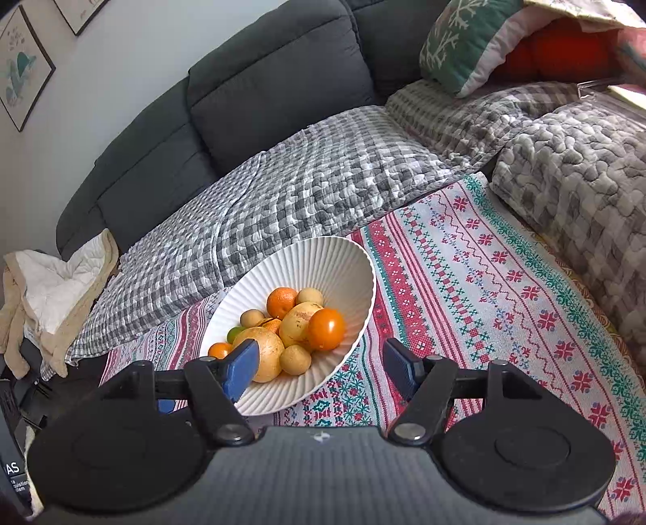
The camera is separated from the point at (250,89) by 73.0 cm.
The direct distance between the point at (323,43) and the point at (206,114) works out to 42.1 cm.
As the crow flies, the point at (173,110) to the point at (239,133) is 31.4 cm.
From where the picture was taken, the point at (162,448) is about 4.6 cm away.
Of the point at (173,110) and the point at (323,43), the camera is closer to the point at (323,43).
